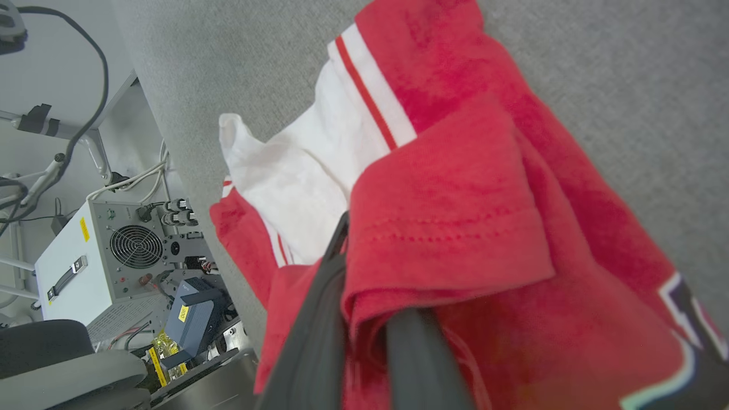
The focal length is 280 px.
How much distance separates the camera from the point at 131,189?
2.765ft

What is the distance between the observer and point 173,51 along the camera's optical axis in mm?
211

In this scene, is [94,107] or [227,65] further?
[94,107]

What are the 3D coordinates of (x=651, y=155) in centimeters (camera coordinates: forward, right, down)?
(9.1, 10.0, -1.6)

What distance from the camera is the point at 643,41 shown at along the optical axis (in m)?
0.094

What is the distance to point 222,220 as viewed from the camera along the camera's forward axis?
0.181 metres

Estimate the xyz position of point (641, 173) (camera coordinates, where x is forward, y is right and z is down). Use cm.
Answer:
(9.2, 9.6, -1.0)

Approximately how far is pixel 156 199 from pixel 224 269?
826 millimetres

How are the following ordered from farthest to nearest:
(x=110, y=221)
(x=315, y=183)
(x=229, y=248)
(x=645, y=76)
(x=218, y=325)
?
1. (x=110, y=221)
2. (x=218, y=325)
3. (x=229, y=248)
4. (x=315, y=183)
5. (x=645, y=76)

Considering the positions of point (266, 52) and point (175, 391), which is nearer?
point (266, 52)

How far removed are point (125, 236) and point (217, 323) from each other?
1.372 feet

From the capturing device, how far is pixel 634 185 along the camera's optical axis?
0.304 ft

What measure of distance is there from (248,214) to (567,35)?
0.182 meters

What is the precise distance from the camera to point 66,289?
65.6 centimetres

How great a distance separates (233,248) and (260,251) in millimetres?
21

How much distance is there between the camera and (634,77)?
95mm

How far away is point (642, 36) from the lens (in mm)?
95

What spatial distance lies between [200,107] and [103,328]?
30.53 inches

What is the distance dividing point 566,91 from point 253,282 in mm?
177

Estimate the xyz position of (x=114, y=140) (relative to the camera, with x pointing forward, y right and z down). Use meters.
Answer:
(0.948, -0.872, -0.217)

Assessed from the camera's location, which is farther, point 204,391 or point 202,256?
point 202,256

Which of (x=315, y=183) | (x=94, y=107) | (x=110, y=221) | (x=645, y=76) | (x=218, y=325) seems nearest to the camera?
(x=645, y=76)

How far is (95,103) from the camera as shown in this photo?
833 mm
